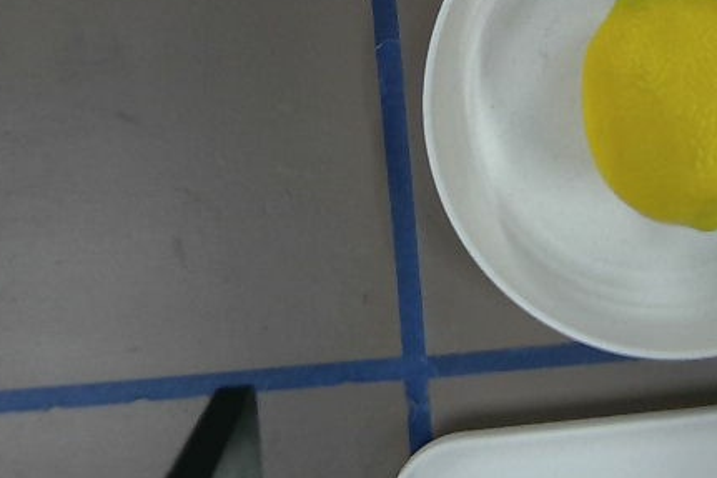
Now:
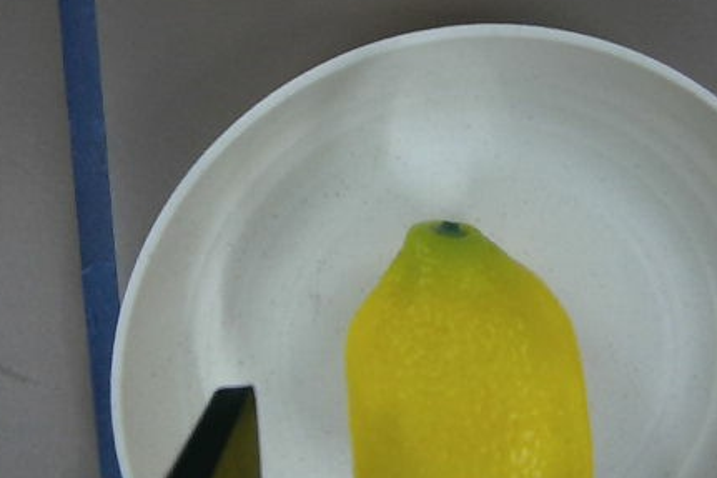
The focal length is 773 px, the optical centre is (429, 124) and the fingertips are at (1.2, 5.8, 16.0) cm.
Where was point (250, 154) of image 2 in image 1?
out of view
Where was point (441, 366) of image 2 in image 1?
[662, 63]
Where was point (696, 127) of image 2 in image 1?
out of view
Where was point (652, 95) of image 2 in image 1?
out of view
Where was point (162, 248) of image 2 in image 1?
[452, 10]
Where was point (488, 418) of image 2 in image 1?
[699, 99]
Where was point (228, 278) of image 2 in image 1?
[484, 42]
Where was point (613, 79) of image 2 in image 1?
out of view
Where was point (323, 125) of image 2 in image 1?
out of view
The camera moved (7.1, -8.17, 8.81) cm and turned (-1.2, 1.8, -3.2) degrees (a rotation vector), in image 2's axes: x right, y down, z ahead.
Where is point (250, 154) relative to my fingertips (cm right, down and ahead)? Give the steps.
Same point in image 1: out of view, so can't triangulate
Depth ~ 20.3 cm
Right of the camera = (x - centre x) * depth / focal length = (250 - 429) * 20.3 / 773 = -4.7 cm
Down from the camera = (y - centre y) * depth / focal length = (154 - 124) * 20.3 / 773 = 0.8 cm
From the fingertips = (right, down, depth) - fingertips = (-4.7, 0.8, 20.3) - (1.2, 5.8, 16.0) = (-5.9, -5.0, 4.3) cm
Would the fingertips close on that exact spot? no
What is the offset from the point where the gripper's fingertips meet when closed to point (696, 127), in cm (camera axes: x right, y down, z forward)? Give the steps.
Same point in image 1: out of view, so can't triangulate
Depth ~ 20.7 cm
Right of the camera = (x - centre x) * depth / focal length = (696 - 429) * 20.7 / 773 = 7.1 cm
Down from the camera = (y - centre y) * depth / focal length = (127 - 124) * 20.7 / 773 = 0.1 cm
From the fingertips = (right, down, depth) - fingertips = (7.1, 0.1, 20.7) - (1.2, 5.8, 16.0) = (5.9, -5.7, 4.7) cm
Would the fingertips close on that exact spot? no
